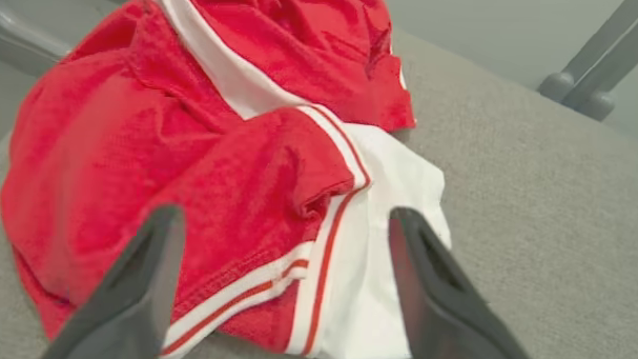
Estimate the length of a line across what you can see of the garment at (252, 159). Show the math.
Physical size: about 20.2 cm
Endpoints: (0, 199), (395, 138)
Size in pixels = sqrt((395 - 0)^2 + (199 - 138)^2) = 400 px
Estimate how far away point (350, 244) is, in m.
0.240
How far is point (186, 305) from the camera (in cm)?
21.1
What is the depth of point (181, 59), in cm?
26.0
